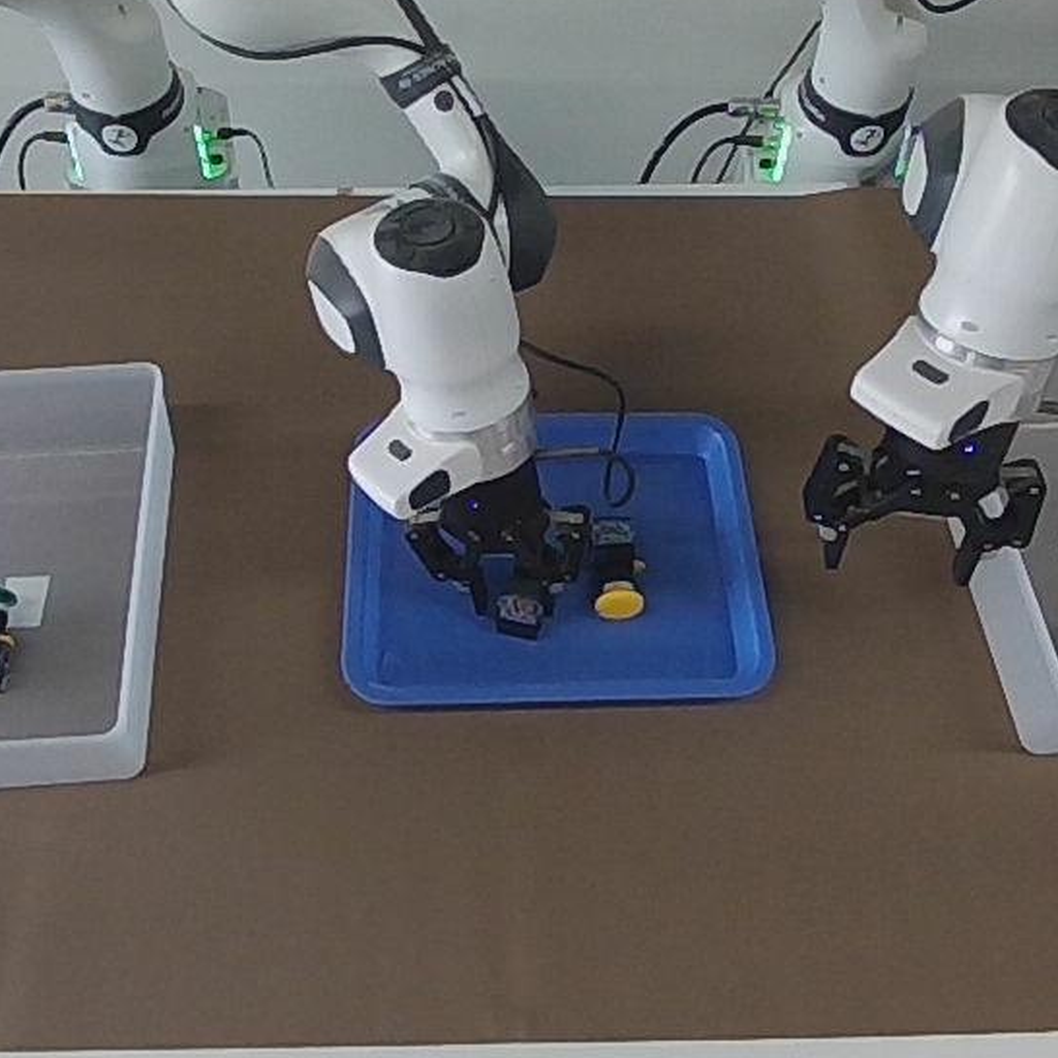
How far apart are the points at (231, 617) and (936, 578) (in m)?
0.581
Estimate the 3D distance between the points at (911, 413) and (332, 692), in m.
0.487
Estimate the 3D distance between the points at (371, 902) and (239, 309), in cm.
57.1
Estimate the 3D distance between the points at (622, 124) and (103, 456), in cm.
121.6
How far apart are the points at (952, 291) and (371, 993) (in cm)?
58.5
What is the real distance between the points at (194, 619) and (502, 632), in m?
0.248
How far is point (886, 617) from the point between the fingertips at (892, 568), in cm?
13.8
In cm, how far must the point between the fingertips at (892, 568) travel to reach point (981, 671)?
16.6
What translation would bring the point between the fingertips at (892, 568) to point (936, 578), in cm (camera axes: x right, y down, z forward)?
8.4, 2.6, 14.3
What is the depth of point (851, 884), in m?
0.845
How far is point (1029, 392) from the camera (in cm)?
69.8
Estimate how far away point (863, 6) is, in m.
1.189
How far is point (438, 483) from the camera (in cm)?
78.1
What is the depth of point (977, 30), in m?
1.854
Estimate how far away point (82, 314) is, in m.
1.140
